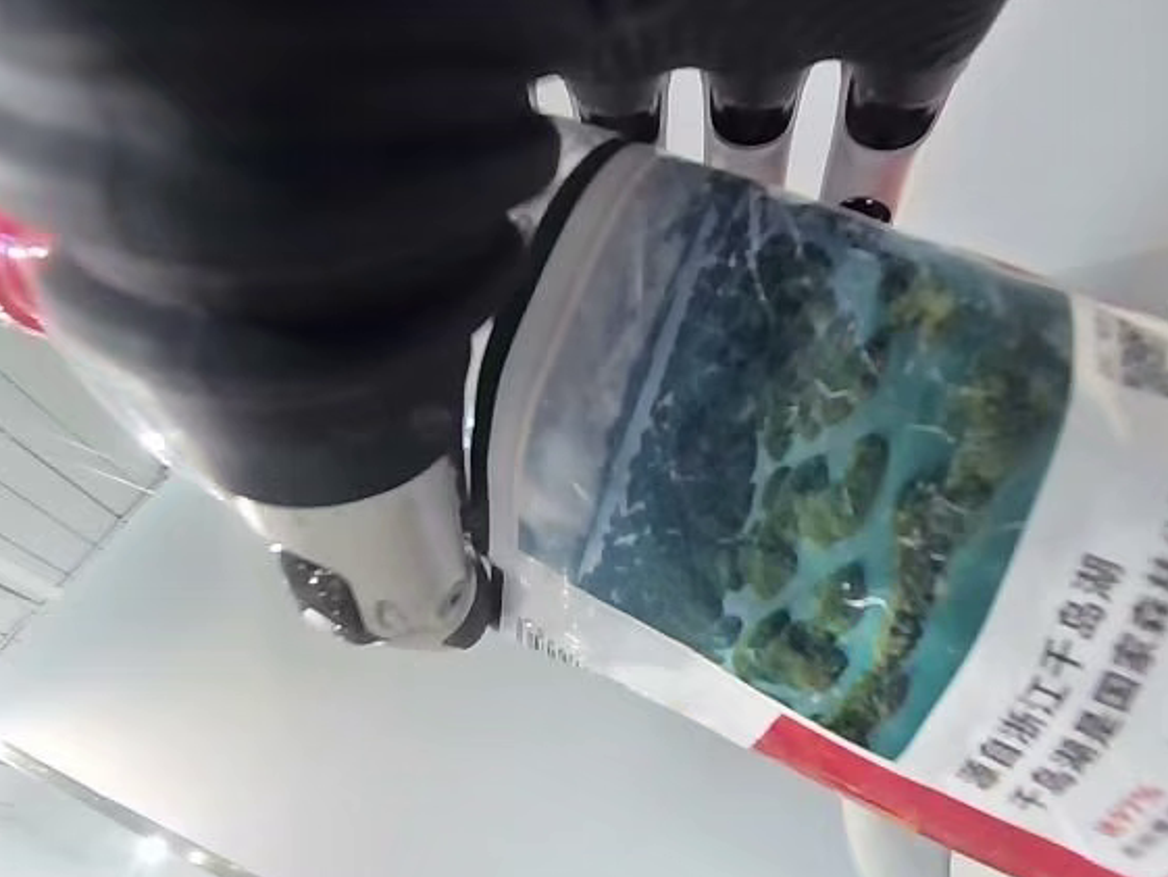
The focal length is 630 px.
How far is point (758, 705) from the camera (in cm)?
7.7
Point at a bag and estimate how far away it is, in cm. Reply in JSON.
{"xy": [923, 519], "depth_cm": 6.7}
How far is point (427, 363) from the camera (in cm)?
5.8
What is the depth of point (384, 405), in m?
0.058
